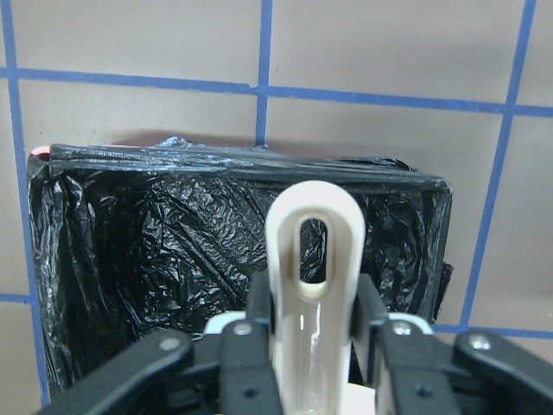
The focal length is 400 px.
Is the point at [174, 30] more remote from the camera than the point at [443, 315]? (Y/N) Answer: N
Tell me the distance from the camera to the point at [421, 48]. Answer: About 35.7 cm
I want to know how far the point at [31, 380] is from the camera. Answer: About 44.4 cm
